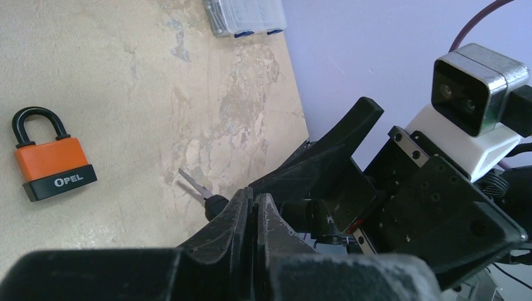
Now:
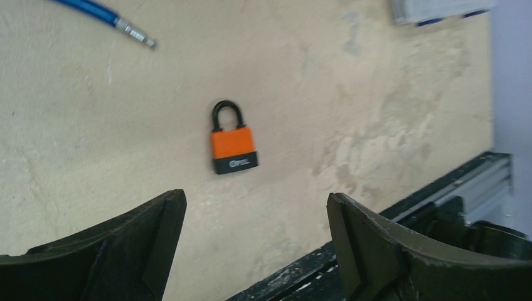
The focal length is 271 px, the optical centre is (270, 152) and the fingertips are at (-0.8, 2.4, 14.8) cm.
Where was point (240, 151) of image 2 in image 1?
[66, 167]
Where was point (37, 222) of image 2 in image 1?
out of view
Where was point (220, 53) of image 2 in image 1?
[11, 49]
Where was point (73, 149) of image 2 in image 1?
out of view
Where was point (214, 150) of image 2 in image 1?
[25, 171]
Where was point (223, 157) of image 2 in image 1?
[41, 177]
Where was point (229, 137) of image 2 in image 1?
[46, 151]
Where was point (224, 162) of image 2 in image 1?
[44, 182]
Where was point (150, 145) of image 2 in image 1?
out of view
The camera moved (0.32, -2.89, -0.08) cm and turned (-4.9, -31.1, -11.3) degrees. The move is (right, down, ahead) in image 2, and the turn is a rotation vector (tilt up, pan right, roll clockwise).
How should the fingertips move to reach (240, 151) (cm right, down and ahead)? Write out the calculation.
Match in image 1: (66, 167)
Lens distortion: small
With the camera's turn undone = (66, 167) rotated by (4.9, 31.1, 11.3) degrees = (244, 123)
Shift in y = 123 - 151 = -28 px
Pixels from centre = 123 - 152 = -29 px
Depth = (focal length · move down - pixels from centre · move ahead) / shift = (271 · (-2.89) - (-29) · (-0.08)) / (-28) = (-783.19 - 2.32) / (-28) = -785.51 / (-28) = 28.1 cm
Right of the camera = (x - centre x) · depth / focal length = (240 - 270) · 28.1 / 271 = -3.1 cm
Down from the camera = (y - centre y) · depth / focal length = (151 - 152) · 28.1 / 271 = -0.1 cm
From the fingertips = (right, down, depth) - fingertips = (-3.1, -0.1, 28.1) - (-0.8, 2.4, 14.8) = (-2.3, -2.5, 13.3) cm
Is that point where the fingertips would close? no
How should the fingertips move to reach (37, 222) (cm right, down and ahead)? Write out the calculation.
Match in image 1: out of view, so can't triangulate
Estimated depth ≈ 21.9 cm
Right of the camera ≈ -19.1 cm
Down from the camera ≈ 5.8 cm
From the fingertips = (right, down, depth) - fingertips = (-19.1, 5.8, 21.9) - (-0.8, 2.4, 14.8) = (-18.3, 3.4, 7.1) cm
Is that point where the fingertips would close? no
